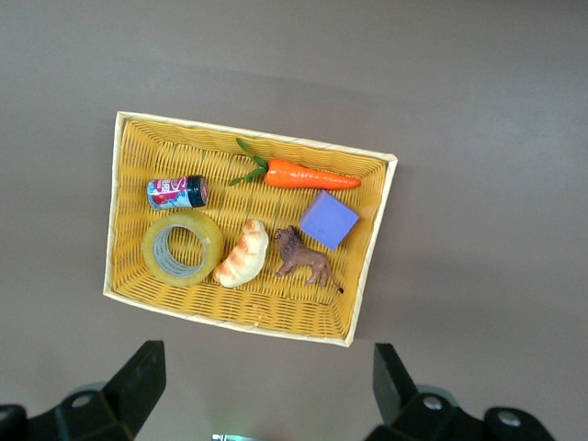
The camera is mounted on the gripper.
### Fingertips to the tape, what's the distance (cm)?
42.8 centimeters in a straight line.

